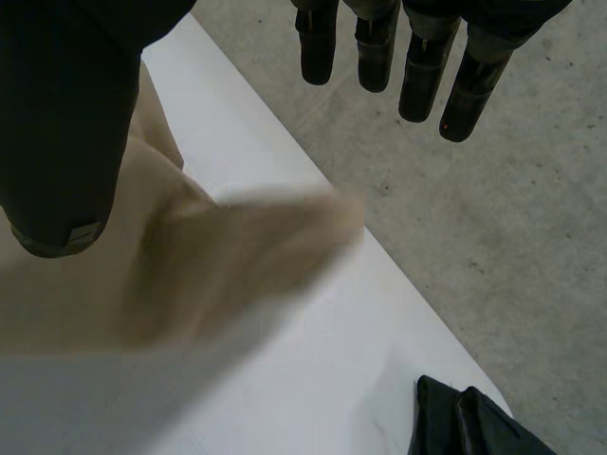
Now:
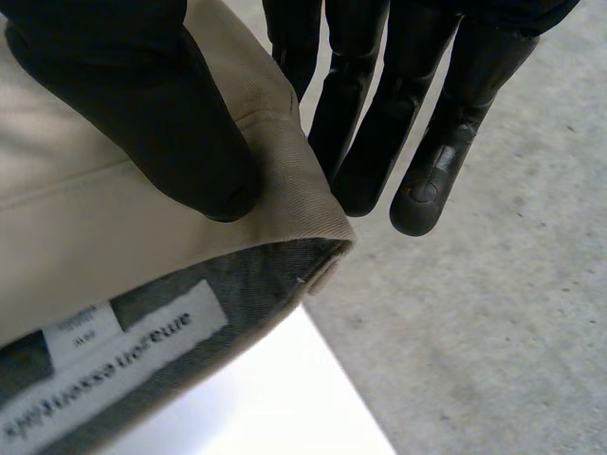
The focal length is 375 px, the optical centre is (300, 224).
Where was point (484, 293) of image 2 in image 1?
[511, 141]
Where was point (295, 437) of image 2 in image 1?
[349, 273]
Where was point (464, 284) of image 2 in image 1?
[491, 136]
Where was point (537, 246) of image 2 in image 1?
[564, 87]
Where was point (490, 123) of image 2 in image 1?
out of view
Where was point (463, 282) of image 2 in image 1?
[490, 134]
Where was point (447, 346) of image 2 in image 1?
[475, 198]
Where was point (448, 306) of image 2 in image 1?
[475, 159]
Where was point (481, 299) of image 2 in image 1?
[508, 147]
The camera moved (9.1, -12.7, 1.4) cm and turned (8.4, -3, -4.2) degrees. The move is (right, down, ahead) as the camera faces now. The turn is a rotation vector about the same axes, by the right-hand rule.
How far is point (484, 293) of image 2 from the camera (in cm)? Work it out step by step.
Match in image 1: (511, 141)
Lens distortion: small
With the camera's turn undone = (511, 141) rotated by (-8.4, 3, 4.2) degrees = (537, 212)
Disparity in y = 212 - 293 = -81 px
Pixels from centre = 212 - 224 = -12 px
Depth = (focal length × move down - pixels from centre × move ahead) / disparity = (375 × (-12.7) - (-12) × 1.4) / (-81) = (-4762.5 - (-16.8)) / (-81) = -4745.7 / (-81) = 58.6 cm
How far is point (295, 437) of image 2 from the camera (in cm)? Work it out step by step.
Match in image 1: (349, 273)
Lens distortion: small
With the camera's turn undone = (349, 273) rotated by (-8.4, 3, 4.2) degrees = (365, 335)
Disparity in y = 335 - 437 = -102 px
Pixels from centre = 335 - 224 = 111 px
Depth = (focal length × move down - pixels from centre × move ahead) / disparity = (375 × (-12.7) - 111 × 1.4) / (-102) = (-4762.5 - 155.4) / (-102) = -4917.9 / (-102) = 48.2 cm
